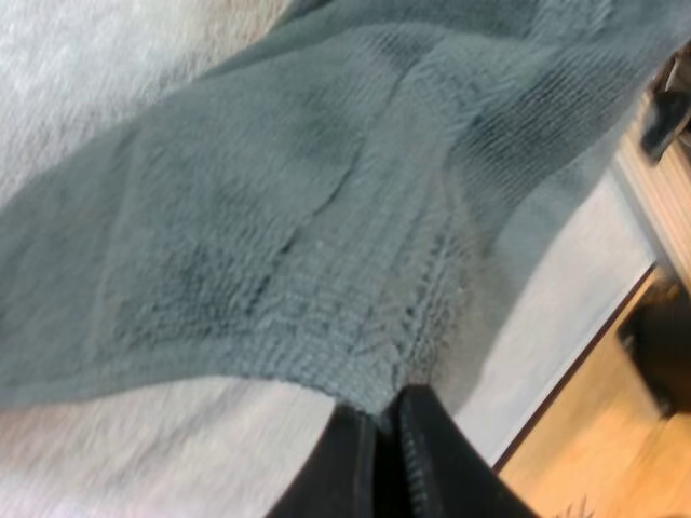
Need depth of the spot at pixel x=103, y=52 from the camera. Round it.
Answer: around 32 cm
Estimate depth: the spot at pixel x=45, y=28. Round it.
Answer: around 30 cm
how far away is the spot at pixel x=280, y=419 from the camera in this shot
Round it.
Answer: around 35 cm
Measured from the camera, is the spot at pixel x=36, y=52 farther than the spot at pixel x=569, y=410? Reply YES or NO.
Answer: NO
